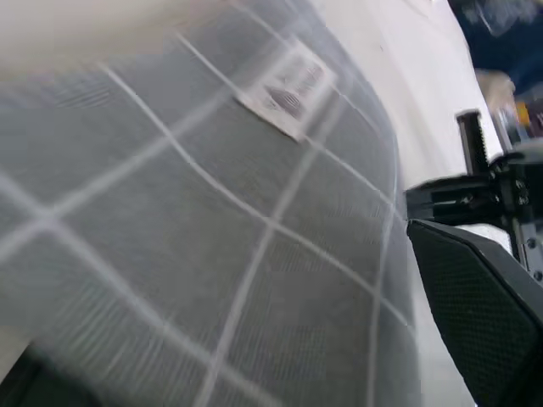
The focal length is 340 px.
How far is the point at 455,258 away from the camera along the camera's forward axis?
7.7 centimetres

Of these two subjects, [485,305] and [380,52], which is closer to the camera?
[485,305]

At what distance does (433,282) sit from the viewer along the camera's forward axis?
86mm

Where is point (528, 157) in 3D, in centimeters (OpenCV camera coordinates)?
(15.2, -2.8, 19.5)

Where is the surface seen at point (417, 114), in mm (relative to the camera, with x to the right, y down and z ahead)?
(132, -82, 301)

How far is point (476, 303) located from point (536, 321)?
12 millimetres

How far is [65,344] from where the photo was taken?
0.087 metres

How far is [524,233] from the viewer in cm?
18.9

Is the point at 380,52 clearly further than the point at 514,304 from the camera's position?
Yes

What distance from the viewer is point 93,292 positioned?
0.093 meters

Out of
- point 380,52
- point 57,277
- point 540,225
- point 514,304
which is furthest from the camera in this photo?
point 380,52

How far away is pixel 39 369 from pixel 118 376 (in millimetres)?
33

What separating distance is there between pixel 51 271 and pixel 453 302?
0.103 m

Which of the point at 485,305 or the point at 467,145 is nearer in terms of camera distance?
the point at 485,305

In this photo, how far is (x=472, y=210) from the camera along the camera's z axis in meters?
0.203

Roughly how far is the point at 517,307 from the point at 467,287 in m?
0.012

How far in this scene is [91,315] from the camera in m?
0.092

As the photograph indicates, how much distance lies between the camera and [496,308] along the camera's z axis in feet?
0.210

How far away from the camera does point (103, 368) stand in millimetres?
89

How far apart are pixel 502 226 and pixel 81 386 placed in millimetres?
221

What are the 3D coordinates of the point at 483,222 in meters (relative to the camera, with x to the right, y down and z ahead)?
(0.130, 0.011, 0.203)

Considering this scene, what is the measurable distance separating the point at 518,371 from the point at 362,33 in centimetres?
26.5

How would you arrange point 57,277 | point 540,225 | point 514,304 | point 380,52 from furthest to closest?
point 380,52
point 540,225
point 57,277
point 514,304
